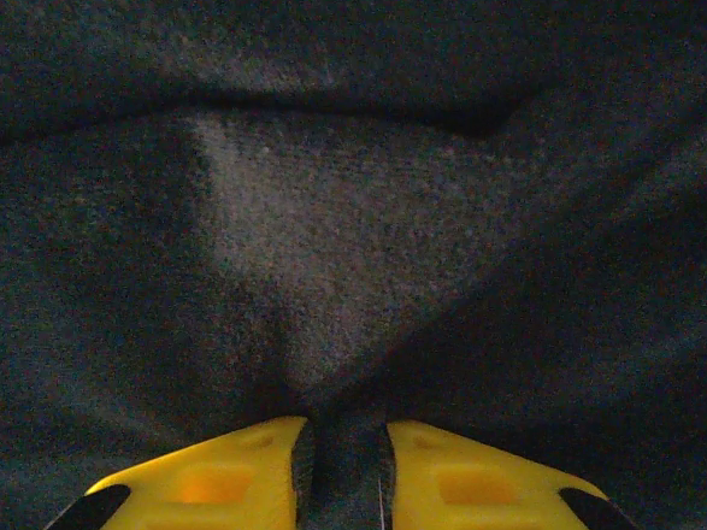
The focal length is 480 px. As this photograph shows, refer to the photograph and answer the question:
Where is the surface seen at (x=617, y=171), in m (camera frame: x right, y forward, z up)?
(0.044, 0.079, 0.015)

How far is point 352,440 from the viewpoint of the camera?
0.095 m

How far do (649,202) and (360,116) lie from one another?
53mm

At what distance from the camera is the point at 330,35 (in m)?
0.075

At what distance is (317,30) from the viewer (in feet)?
0.244

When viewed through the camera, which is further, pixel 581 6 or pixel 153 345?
pixel 153 345

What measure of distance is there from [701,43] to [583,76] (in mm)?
16

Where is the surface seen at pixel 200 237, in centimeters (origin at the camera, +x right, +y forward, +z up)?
(-2.9, 8.9, 0.5)

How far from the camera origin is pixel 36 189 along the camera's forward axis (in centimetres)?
8.4

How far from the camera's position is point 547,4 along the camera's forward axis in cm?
7.3

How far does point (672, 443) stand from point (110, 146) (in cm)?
12.7

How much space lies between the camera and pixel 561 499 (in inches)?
2.43

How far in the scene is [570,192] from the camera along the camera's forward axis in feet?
0.259

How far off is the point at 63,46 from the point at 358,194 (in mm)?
54

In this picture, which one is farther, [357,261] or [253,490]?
[357,261]

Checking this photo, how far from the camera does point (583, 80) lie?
0.252 feet

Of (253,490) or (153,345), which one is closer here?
(253,490)

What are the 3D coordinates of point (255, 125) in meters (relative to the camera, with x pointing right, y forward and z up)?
(-0.016, 0.079, 0.023)

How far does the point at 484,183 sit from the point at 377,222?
19 mm

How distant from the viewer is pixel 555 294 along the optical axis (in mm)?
94
